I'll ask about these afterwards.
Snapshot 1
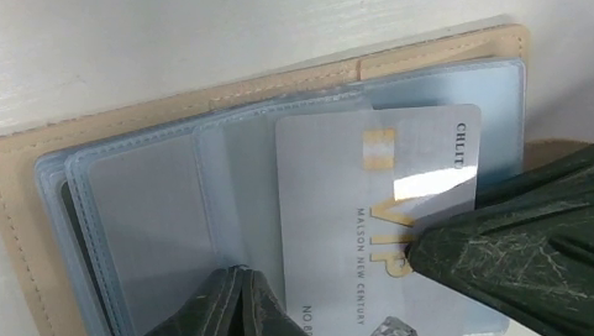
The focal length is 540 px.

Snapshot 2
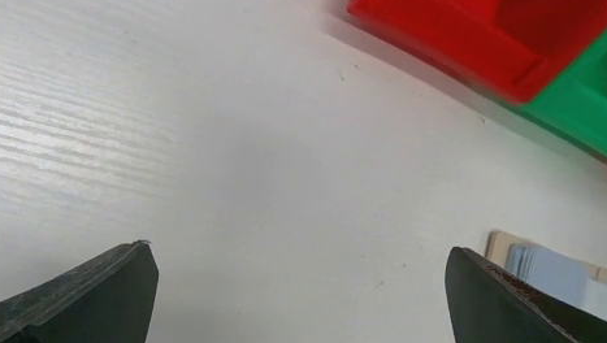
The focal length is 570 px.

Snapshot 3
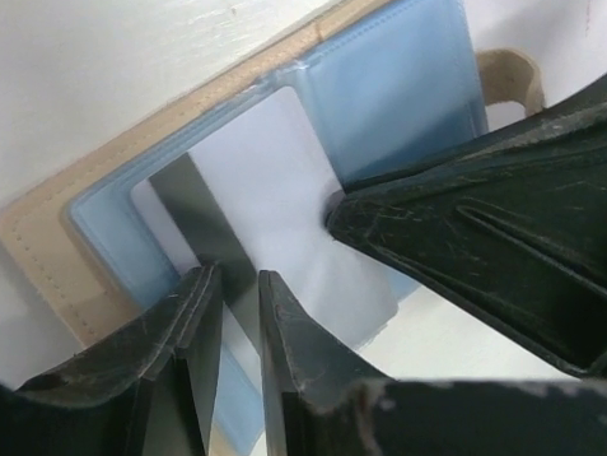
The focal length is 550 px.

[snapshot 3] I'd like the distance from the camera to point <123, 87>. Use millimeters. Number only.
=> 128
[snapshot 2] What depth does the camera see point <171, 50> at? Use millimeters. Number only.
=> 245
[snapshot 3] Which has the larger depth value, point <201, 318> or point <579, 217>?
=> point <579, 217>
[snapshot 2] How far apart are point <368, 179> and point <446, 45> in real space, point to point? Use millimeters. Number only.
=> 78
